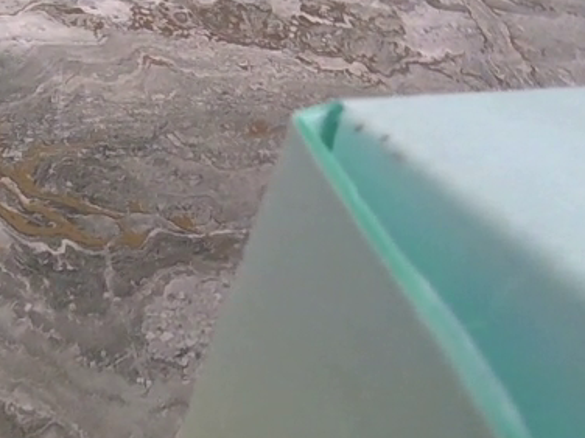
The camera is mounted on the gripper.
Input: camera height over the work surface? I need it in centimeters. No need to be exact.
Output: 13
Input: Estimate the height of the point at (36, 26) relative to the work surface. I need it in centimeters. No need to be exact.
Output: 0
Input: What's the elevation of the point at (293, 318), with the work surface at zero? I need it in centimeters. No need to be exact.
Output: 7
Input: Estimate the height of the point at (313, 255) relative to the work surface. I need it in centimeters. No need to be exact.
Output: 8
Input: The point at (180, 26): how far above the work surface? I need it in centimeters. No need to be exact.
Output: 0
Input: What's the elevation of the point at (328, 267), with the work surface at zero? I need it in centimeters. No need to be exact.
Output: 8
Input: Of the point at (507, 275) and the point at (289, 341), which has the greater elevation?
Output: point at (507, 275)
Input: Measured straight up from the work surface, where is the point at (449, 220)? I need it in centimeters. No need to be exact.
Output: 9
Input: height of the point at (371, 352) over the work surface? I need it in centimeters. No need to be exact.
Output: 8
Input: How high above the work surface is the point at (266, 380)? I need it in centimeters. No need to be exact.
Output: 6
